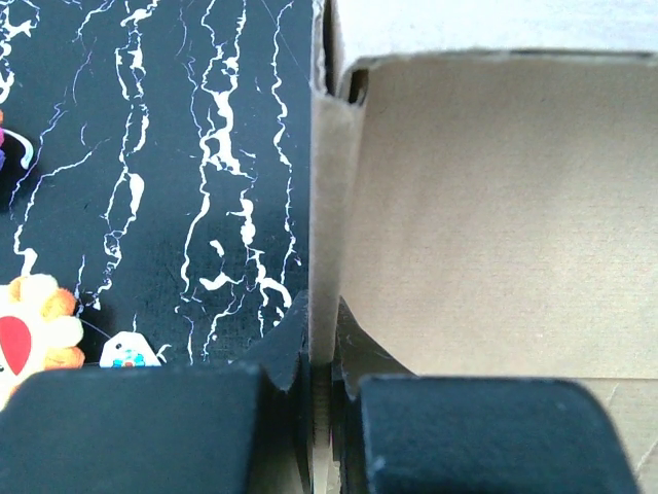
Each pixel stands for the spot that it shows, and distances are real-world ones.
The distance from the spot at (293,36) to the spot at (8,276) is 23 centimeters.
The vector from the spot at (564,270) to the spot at (126,198) has a length of 24 centimeters.
For the spot at (202,318) versus the spot at (445,337), the deeper object is the spot at (202,318).
The spot at (494,302) is at a depth of 17 centimeters.
Looking through the camera, the spot at (564,270) is about 16 centimeters away.
The camera's distance to the spot at (126,198) comes out to 24 centimeters.
Ranking the spot at (8,276) and the spot at (293,36) by depth, the farther comes out as the spot at (293,36).
